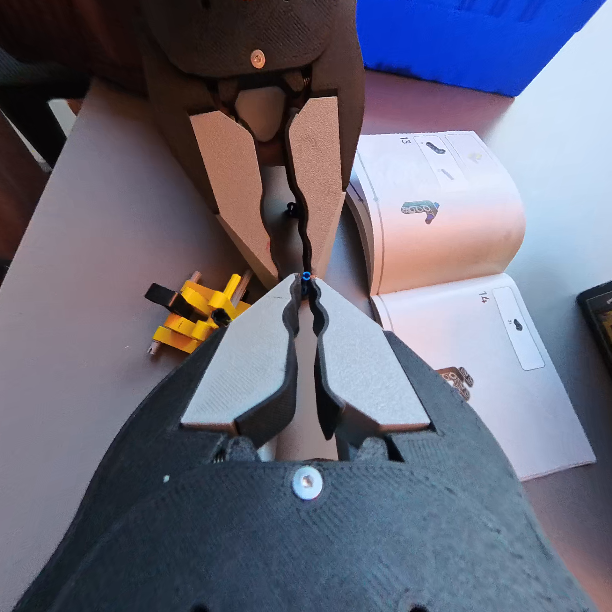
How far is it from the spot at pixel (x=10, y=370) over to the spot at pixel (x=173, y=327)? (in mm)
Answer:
It comes to 100 mm.
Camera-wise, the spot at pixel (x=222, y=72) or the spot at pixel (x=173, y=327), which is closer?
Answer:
Pretty sure it's the spot at pixel (x=222, y=72).
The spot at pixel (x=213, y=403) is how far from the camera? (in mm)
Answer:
Maybe 69 mm.
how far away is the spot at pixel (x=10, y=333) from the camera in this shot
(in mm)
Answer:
Maybe 152 mm.
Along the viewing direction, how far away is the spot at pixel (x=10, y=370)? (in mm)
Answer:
I'd say 145 mm.
